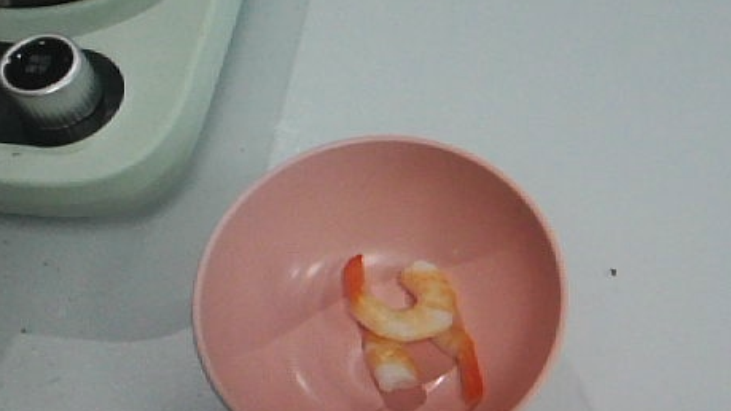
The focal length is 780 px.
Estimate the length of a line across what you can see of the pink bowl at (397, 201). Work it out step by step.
Actual size ≈ 13.2 cm
Edges: (193, 305), (564, 305)
Size in the image = 564 - 193 = 371 px
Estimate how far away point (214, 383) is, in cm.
26.6
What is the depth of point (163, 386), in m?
0.330
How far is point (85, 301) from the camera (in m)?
0.348
